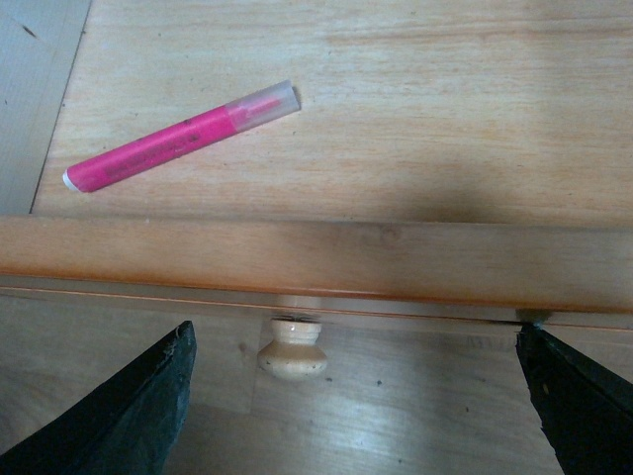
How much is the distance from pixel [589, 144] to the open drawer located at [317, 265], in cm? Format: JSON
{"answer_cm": 16.1}
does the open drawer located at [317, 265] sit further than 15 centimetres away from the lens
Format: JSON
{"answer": false}
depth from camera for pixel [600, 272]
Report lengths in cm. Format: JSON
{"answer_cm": 7.6}
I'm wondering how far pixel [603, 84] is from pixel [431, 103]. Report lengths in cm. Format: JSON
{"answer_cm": 7.6}
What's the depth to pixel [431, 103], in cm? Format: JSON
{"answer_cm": 19.0}
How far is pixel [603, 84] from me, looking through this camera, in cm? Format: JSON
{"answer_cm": 17.8}
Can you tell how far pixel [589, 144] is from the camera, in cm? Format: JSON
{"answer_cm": 17.2}
